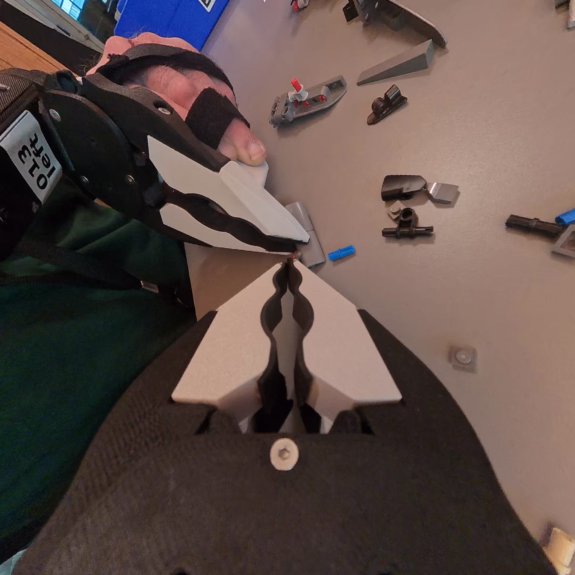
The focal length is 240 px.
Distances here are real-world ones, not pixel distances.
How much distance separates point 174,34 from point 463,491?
597mm

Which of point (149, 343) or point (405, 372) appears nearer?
point (405, 372)

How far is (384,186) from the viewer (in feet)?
0.440

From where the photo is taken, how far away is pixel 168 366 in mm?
72

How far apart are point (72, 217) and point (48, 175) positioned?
0.343ft

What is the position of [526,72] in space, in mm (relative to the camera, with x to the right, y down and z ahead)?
(109, -98, 110)

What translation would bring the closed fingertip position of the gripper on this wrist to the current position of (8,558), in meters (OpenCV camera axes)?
(-0.195, 0.204, 0.016)

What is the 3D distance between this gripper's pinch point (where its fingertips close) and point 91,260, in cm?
17.7

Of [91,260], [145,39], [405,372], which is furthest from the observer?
[91,260]

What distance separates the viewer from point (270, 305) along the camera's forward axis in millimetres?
99

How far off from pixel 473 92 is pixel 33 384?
0.315m

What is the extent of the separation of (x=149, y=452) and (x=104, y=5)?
6.430m

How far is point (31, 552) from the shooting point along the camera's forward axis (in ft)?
0.133

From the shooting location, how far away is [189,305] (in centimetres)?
25.2

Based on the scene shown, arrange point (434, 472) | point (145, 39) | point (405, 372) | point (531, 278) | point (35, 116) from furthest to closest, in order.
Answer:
point (145, 39), point (35, 116), point (531, 278), point (405, 372), point (434, 472)

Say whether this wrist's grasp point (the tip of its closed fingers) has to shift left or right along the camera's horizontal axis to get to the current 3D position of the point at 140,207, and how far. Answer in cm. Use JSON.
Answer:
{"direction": "left", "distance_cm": 10.2}

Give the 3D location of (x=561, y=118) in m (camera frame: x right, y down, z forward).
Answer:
(0.112, -0.069, 0.099)

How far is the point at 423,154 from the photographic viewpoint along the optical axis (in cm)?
13.2

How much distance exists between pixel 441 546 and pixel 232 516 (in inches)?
1.35

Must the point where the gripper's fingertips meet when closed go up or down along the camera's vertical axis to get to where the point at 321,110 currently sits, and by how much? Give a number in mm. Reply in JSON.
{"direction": "up", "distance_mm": 125}

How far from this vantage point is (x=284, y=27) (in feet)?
0.844

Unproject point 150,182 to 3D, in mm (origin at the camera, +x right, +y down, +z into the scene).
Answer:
(-90, -69, 159)

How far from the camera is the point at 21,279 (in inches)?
6.96

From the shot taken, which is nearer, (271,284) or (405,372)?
(405,372)

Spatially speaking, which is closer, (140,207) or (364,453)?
(364,453)

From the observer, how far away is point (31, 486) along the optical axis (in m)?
0.158

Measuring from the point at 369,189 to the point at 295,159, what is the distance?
0.079 metres
